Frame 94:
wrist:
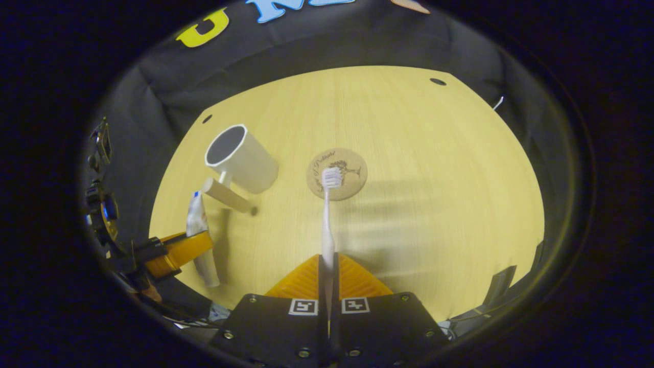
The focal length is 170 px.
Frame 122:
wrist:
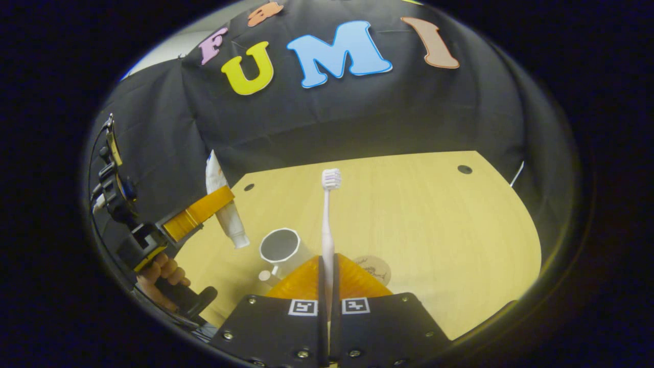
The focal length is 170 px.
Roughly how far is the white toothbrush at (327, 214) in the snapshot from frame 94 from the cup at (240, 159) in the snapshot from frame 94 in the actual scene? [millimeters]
Approximately 122 mm.
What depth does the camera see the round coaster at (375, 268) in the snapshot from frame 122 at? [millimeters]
236 mm.
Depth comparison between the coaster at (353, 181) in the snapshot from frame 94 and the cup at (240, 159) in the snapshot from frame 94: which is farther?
The coaster, by depth.
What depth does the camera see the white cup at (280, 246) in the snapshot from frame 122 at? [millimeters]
Around 263 mm.
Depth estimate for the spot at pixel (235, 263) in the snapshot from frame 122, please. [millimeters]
It's about 322 mm away.
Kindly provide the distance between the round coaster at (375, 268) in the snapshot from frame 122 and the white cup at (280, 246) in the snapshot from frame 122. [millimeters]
Somewhere around 168 mm.
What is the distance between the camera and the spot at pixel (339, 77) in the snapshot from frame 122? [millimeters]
I'd estimate 482 mm.
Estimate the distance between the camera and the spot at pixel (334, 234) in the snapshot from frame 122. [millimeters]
It's about 334 mm away.
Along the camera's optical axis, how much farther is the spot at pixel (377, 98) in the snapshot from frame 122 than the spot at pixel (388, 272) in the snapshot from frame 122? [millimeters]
About 269 mm.
